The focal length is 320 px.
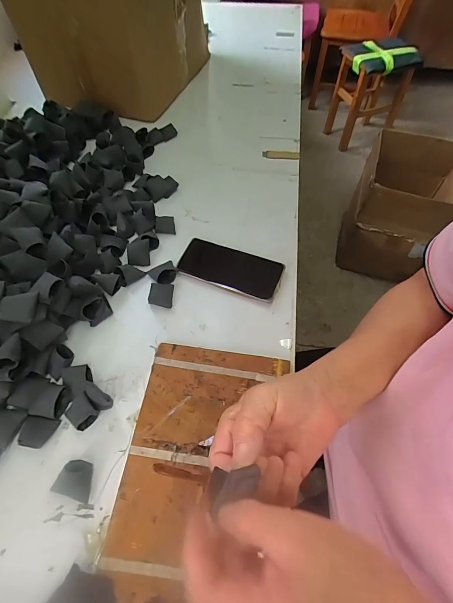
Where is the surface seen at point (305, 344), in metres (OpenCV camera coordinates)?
(0.314, 0.172, 1.280)

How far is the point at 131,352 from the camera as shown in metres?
0.442

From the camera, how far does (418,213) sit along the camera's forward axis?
44.23 inches

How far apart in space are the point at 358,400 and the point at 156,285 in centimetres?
32.0

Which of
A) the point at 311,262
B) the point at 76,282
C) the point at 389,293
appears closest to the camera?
the point at 389,293

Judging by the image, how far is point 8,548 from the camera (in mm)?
329

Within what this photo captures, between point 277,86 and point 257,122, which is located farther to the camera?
point 277,86

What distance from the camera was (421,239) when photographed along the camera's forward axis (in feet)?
3.902

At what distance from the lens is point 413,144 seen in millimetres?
1223

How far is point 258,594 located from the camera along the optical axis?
15.8 cm

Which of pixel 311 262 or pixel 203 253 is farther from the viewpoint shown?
pixel 311 262

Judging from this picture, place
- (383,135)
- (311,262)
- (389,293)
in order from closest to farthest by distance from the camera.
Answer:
(389,293)
(383,135)
(311,262)

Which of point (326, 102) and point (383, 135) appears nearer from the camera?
point (383, 135)

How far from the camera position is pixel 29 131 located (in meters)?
0.583

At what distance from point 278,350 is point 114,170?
0.442 metres

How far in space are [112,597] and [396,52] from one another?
2022 millimetres

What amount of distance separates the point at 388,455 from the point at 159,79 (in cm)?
87.1

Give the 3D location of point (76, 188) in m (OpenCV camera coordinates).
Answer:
(-0.257, -0.193, 0.547)

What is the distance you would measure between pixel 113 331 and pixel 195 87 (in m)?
0.656

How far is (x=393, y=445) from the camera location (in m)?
0.271

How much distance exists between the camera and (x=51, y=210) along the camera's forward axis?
1.577 feet

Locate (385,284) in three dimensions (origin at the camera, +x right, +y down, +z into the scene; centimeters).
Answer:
(71.5, -7.5, 143.8)

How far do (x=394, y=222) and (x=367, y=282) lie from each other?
0.343 m
